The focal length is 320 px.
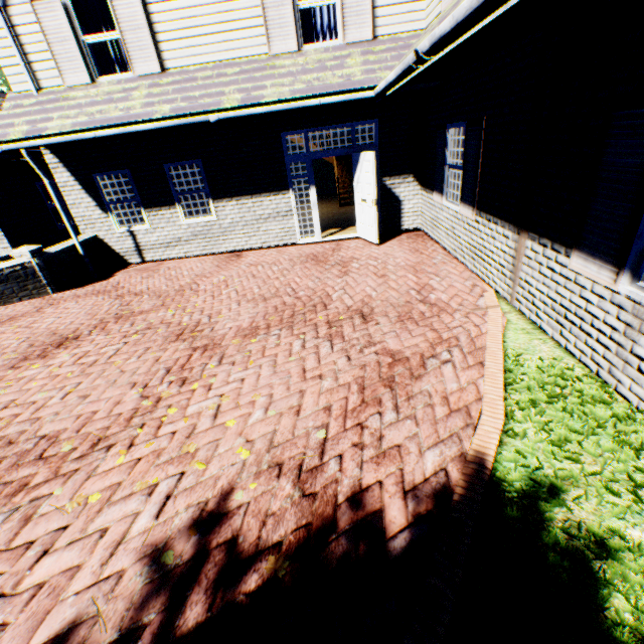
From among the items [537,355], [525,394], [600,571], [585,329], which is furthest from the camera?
[537,355]

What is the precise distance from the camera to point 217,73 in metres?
7.52

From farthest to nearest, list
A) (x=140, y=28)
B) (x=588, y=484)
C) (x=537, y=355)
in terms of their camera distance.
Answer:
(x=140, y=28)
(x=537, y=355)
(x=588, y=484)

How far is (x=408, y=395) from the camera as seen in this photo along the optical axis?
11.3 feet

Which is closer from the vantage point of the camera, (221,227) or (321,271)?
(321,271)

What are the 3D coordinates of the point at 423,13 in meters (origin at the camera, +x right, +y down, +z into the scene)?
(2.28, -6.97, 7.27)

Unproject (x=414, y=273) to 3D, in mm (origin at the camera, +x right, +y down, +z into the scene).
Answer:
(1928, -1022, 6742)

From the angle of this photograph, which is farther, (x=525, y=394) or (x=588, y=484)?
(x=525, y=394)

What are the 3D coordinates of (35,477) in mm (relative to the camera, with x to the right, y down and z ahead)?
(-2605, 1414, 2930)

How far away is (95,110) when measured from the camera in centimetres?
744

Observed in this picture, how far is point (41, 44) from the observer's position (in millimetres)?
7492

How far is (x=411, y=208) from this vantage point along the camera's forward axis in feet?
30.6

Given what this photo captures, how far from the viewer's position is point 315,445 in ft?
9.74

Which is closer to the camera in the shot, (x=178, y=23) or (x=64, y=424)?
(x=64, y=424)

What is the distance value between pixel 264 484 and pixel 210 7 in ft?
32.0

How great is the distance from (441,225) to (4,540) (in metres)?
8.46

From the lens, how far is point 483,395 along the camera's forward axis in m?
3.29

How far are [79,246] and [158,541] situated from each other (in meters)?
9.03

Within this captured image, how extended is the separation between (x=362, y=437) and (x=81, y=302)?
23.6 feet

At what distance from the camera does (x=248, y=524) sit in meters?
2.37

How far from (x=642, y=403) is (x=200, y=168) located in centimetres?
981

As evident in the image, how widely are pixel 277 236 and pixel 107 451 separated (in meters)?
7.61

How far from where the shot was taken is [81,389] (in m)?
4.09
